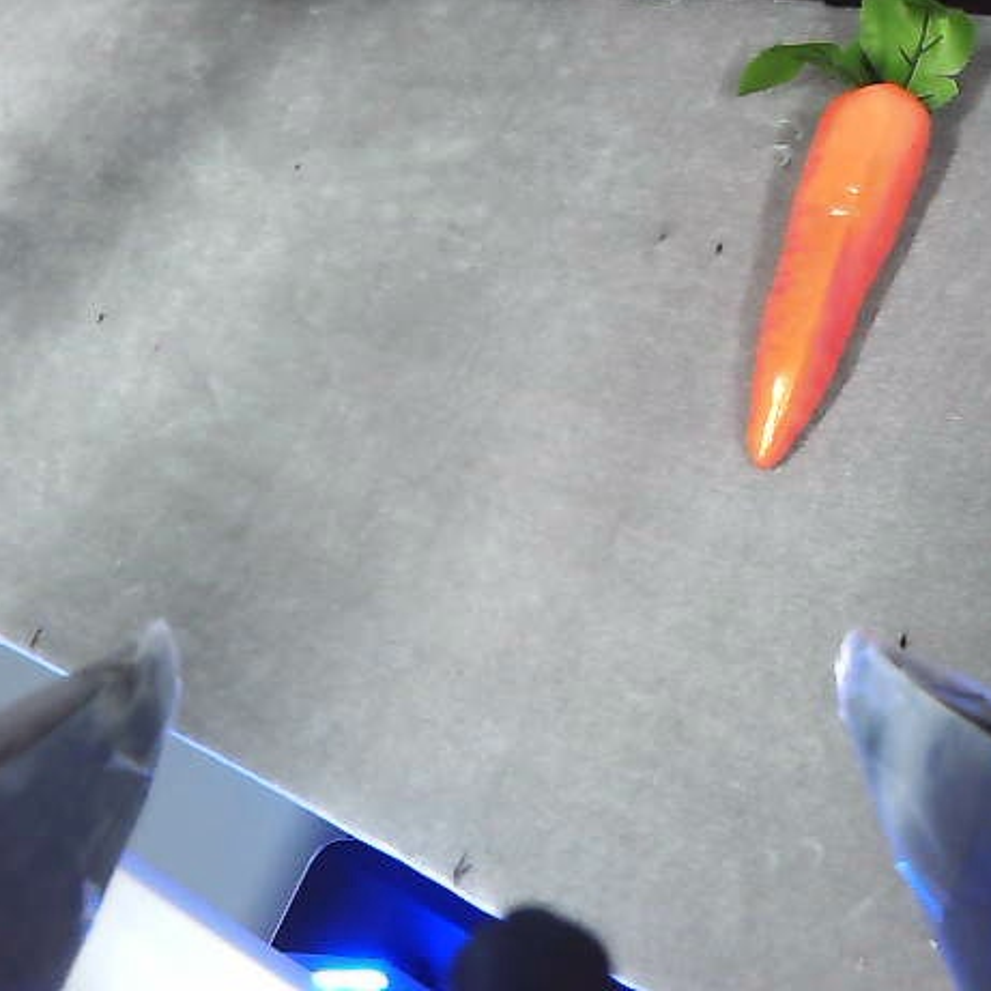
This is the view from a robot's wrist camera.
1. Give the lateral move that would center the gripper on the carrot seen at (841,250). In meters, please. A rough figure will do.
Something like 0.11 m right.
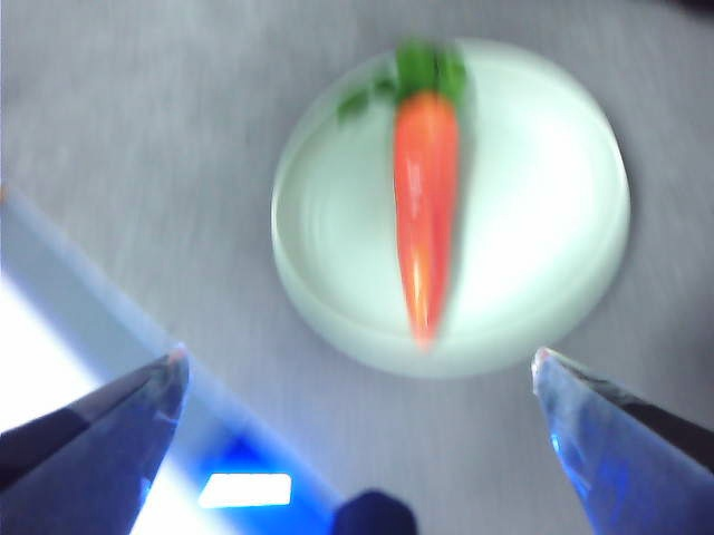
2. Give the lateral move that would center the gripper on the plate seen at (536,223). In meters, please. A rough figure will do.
Something like 0.10 m right.
